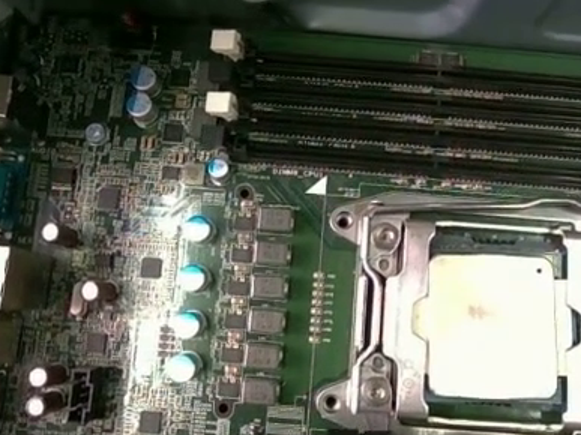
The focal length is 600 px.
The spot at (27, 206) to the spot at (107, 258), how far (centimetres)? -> ~3.1cm
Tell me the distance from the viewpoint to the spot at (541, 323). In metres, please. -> ~0.174m
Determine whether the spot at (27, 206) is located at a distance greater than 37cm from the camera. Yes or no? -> No
